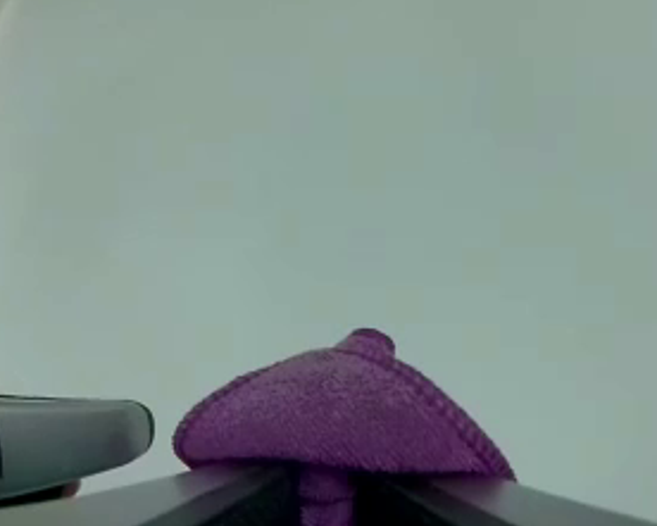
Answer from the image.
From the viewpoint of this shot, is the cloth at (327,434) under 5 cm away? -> No.
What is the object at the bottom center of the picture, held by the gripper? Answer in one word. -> Cloth
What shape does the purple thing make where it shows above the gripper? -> It makes a low, wide dome with a small bump on top.
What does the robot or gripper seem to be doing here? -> It seems to be holding a purple cloth, perhaps to move it or wipe the pale surface.
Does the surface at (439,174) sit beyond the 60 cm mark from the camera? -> No.
